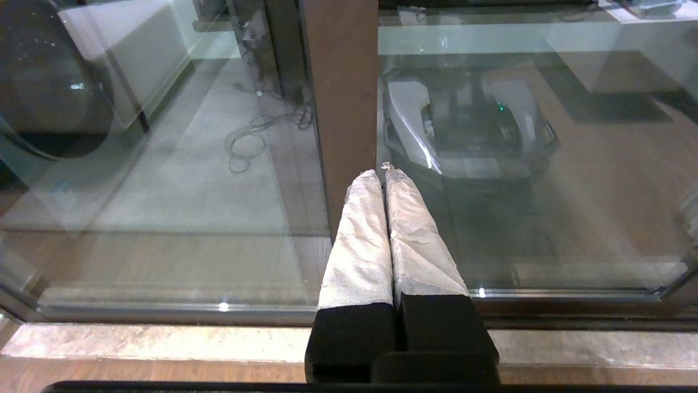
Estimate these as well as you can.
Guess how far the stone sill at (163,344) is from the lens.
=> It's roughly 92.8 centimetres from the lens.
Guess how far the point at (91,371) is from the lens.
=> It's roughly 88.9 centimetres from the lens.
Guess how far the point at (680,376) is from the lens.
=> It's roughly 85.5 centimetres from the lens.
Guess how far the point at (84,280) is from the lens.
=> It's roughly 91.4 centimetres from the lens.
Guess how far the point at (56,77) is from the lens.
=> It's roughly 47.2 centimetres from the lens.
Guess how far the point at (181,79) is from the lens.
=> It's roughly 47.3 centimetres from the lens.
